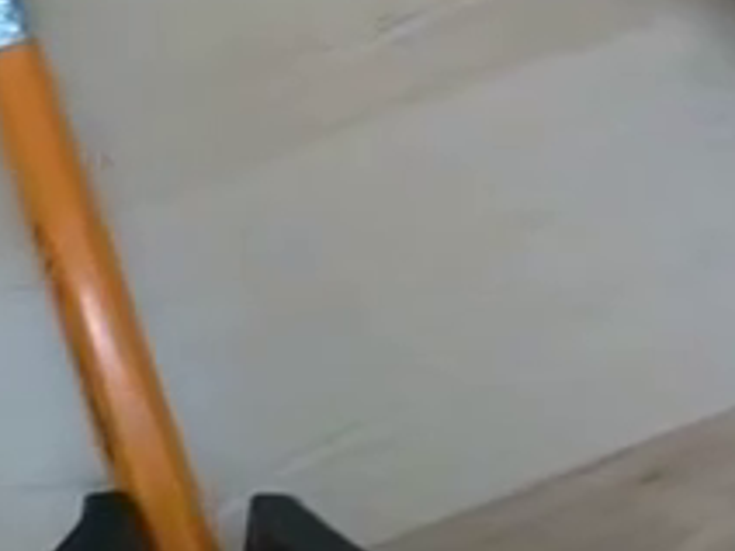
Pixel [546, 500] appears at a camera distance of ten centimetres.
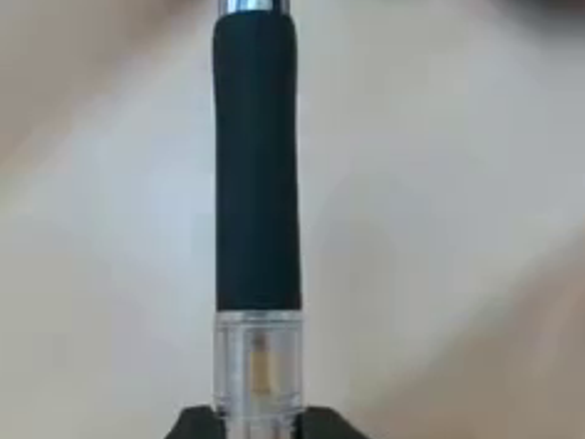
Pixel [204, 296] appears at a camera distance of seventeen centimetres.
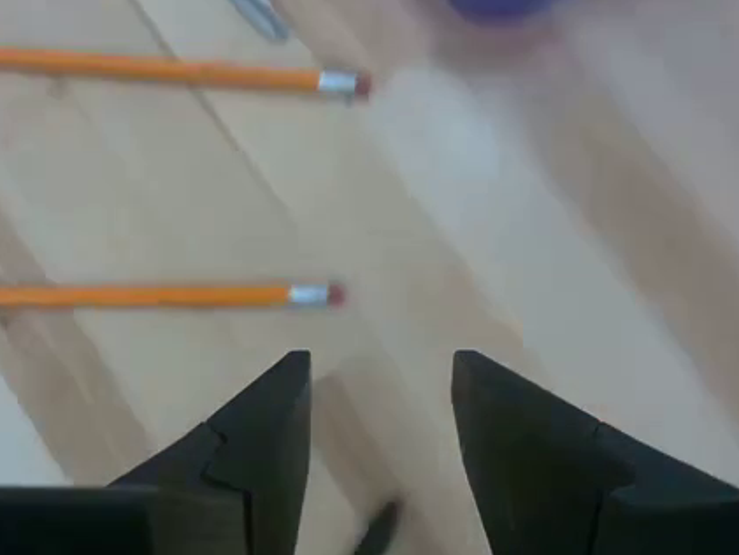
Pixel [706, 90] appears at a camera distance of twenty-two centimetres.
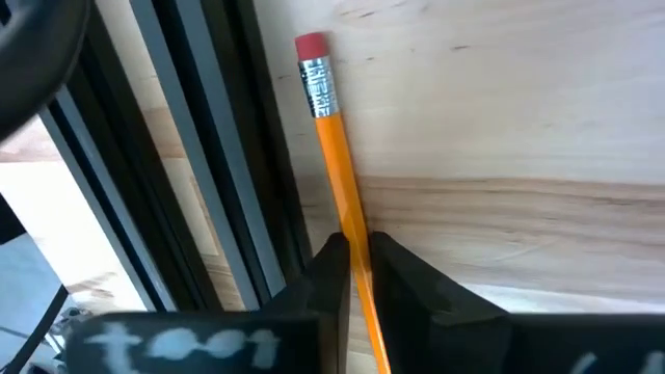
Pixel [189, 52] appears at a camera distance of eight centimetres.
